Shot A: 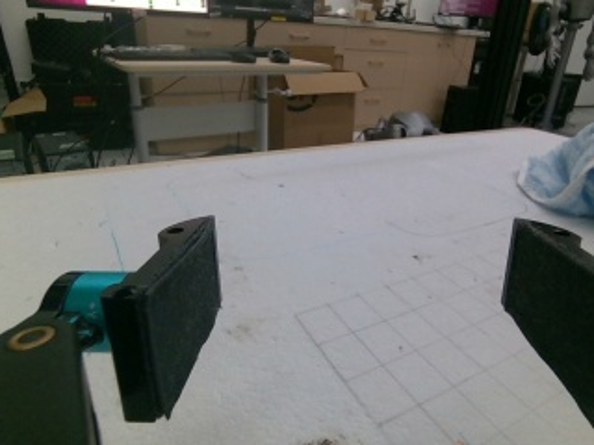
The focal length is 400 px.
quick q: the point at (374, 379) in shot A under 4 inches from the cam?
No
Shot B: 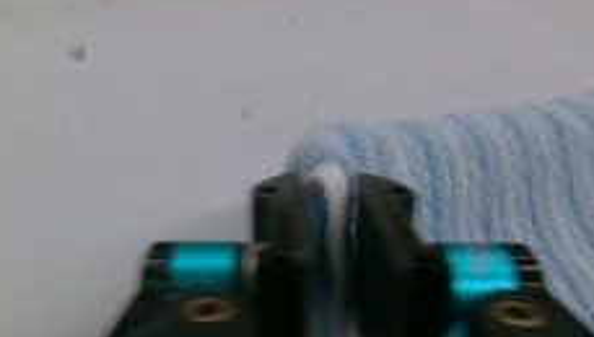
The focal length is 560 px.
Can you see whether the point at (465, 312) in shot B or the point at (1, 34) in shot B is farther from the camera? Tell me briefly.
The point at (1, 34) in shot B is farther.
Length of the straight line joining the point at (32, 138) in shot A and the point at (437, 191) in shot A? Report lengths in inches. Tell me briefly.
Straight line: 64.9 inches.
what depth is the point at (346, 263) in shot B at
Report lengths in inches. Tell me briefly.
3.8 inches or so.
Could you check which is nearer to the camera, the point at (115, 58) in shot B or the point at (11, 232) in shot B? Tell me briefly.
Closer: the point at (11, 232) in shot B
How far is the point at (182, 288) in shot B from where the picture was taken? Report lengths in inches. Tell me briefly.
Estimated at 2.9 inches.
